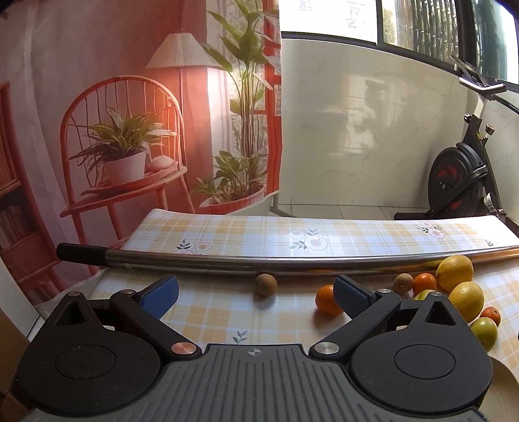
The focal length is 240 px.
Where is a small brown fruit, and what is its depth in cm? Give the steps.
Location: (265, 281)
Endpoints: (266, 273), (266, 296)
Span in pixels = 296 - 273 = 23 px
Physical span: about 2.8 cm
Distance = focal length * physical span / span in pixels = 240 * 2.8 / 23 = 29.2 cm
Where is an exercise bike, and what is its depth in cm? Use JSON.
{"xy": [462, 186], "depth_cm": 89.1}
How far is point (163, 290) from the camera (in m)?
0.12
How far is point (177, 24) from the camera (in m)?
0.56
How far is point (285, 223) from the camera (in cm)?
43.9
